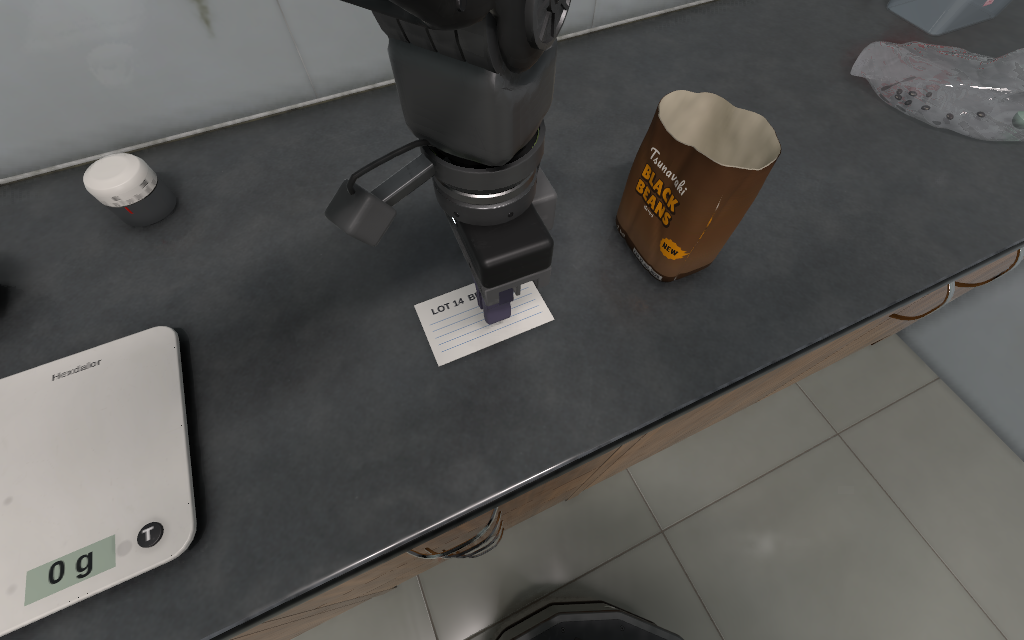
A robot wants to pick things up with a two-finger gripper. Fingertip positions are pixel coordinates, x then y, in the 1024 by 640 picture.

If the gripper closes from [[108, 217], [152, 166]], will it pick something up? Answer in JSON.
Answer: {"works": true}

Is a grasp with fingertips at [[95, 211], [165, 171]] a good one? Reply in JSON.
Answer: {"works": true}

